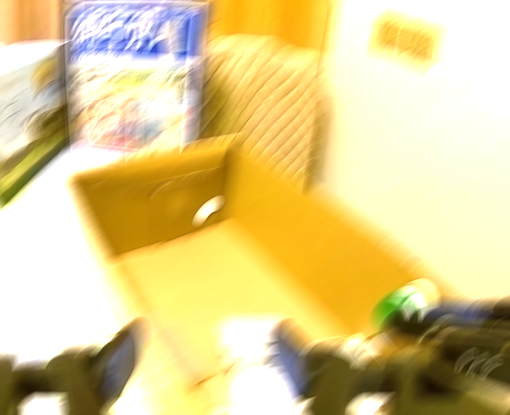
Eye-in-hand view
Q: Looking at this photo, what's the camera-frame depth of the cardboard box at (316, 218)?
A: 37.2 cm
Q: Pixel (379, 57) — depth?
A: 80.1 cm
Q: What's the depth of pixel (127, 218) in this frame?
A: 39.8 cm
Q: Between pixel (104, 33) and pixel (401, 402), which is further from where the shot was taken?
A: Pixel (104, 33)
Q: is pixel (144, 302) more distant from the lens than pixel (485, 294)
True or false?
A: False
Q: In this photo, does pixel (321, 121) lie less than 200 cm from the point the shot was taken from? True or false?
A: True
